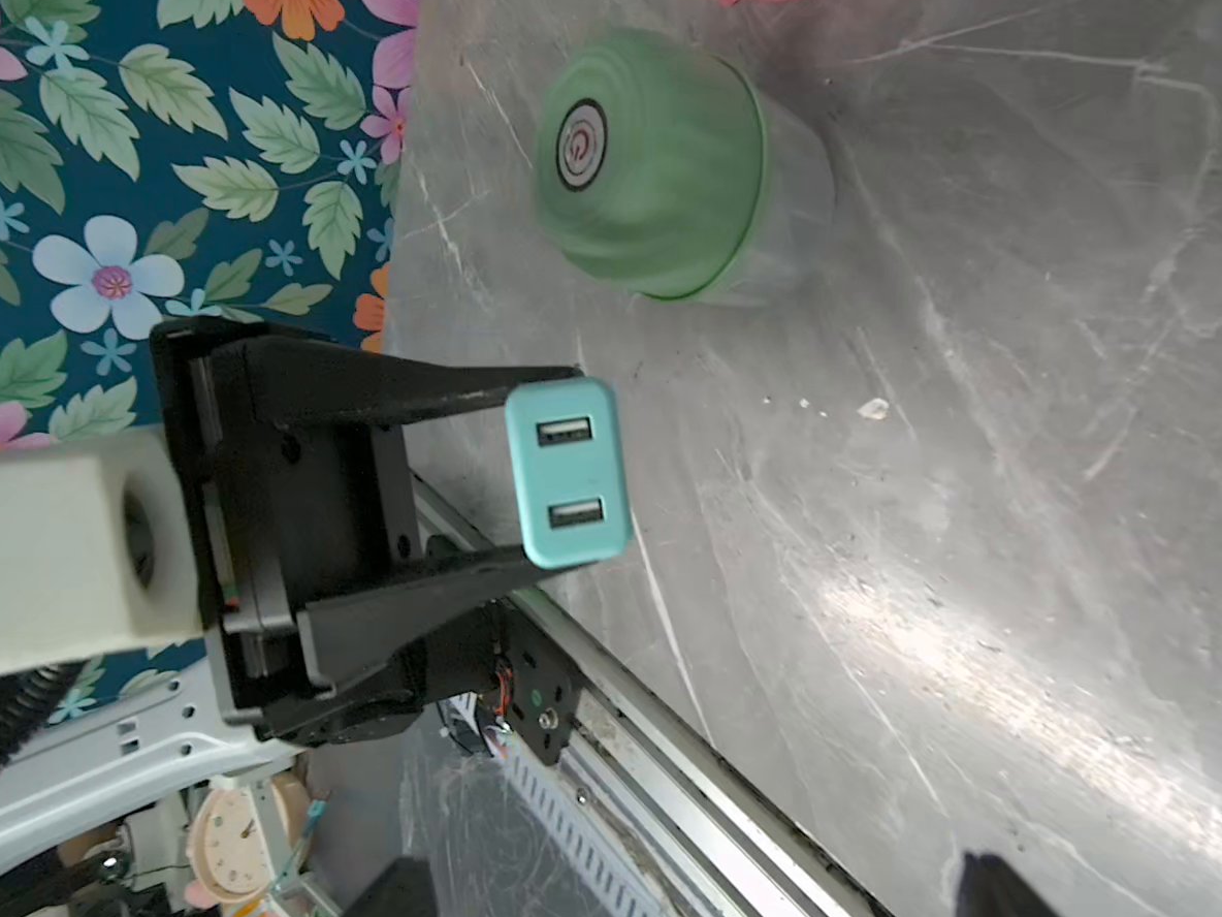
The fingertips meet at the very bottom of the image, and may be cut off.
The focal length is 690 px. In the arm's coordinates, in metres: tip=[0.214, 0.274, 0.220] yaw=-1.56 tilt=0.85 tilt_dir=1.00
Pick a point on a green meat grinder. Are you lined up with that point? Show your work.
Green meat grinder: pixel (651, 163)
Where the gripper would land if it went straight down: (1091, 638)
Error right in the image: about -0.110 m
Error up in the image: about 0.153 m
Image right, in the arm's axes = (cos(yaw), sin(yaw)) = (cos(-1.56), sin(-1.56)) = (0.011, -1.000)
Image up, in the arm's axes = (-sin(yaw), cos(yaw)) = (1.000, 0.011)
Move = error right * image right + error up * image up = -0.110 * (0.011, -1.000) + 0.153 * (1.000, 0.011) = (0.152, 0.112) m
Target = tip + move = (0.214, 0.274) + (0.152, 0.112) = (0.366, 0.386) m
Length of the move = sqrt(0.152^2 + 0.112^2) = 0.189 m
Lined up (within 0.02 m)? 0.189 >= 0.02, so no
